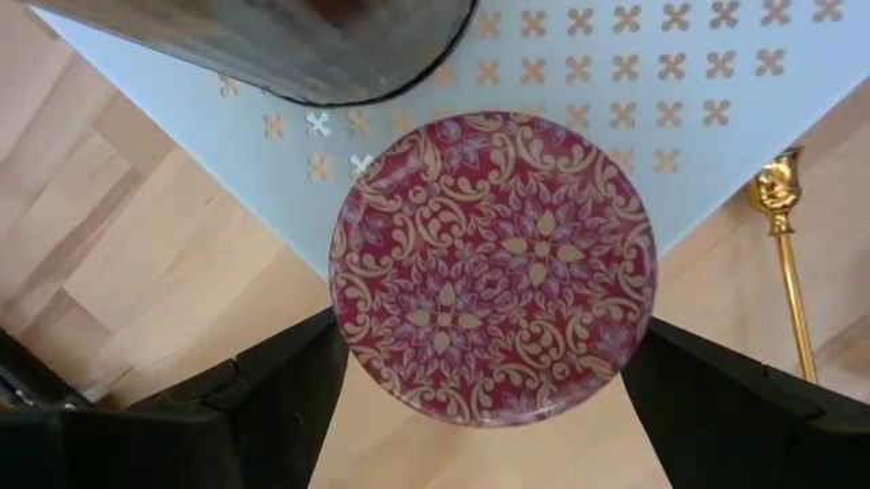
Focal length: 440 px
Input: What 3D move, in the hand's own frame, puts the fingertips on the round red patterned candle near (492, 269), in cm?
Output: Right 0.0 centimetres / up 2.3 centimetres / back 1.9 centimetres.
